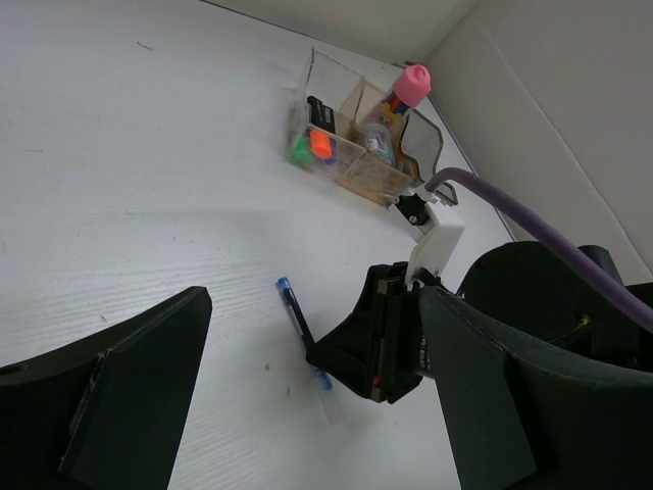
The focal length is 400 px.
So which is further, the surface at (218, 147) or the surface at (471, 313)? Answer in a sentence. Of the surface at (218, 147) and the surface at (471, 313), the one with the larger depth is the surface at (218, 147).
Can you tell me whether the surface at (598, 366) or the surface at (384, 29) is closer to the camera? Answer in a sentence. The surface at (598, 366) and the surface at (384, 29) differ in depth, and the closer of them is the surface at (598, 366).
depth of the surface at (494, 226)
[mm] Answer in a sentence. From the lens, the surface at (494, 226) is about 718 mm away.
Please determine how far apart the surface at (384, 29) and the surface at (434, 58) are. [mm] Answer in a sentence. distance from the surface at (384, 29) to the surface at (434, 58) is roughly 180 mm
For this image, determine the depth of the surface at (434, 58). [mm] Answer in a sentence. From the viewpoint of this photo, the surface at (434, 58) is 878 mm away.
